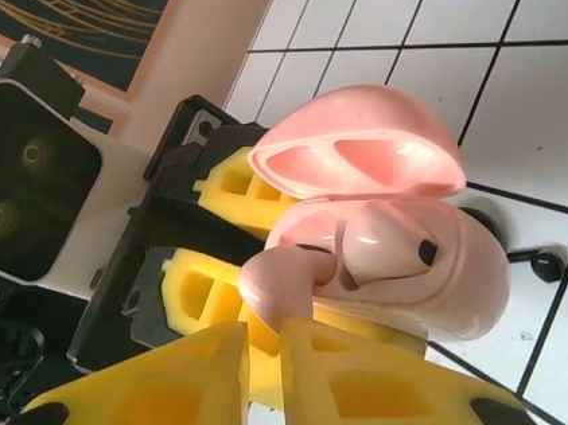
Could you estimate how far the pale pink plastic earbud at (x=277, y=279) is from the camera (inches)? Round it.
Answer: about 4 in
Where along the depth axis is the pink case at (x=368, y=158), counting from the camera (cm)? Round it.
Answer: about 10 cm
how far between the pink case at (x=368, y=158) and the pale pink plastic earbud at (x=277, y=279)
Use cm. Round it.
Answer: about 3 cm
